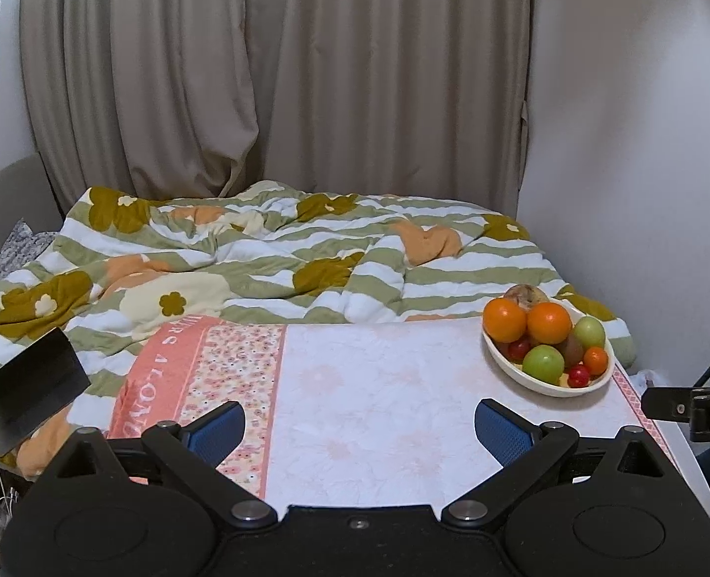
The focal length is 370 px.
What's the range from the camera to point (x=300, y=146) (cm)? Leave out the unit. 143.1
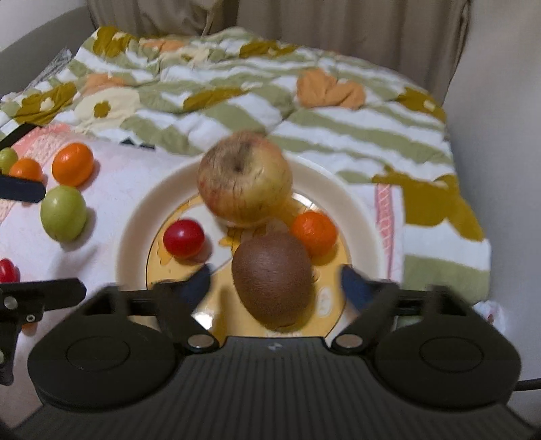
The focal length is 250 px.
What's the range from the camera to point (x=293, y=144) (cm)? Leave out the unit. 56.5
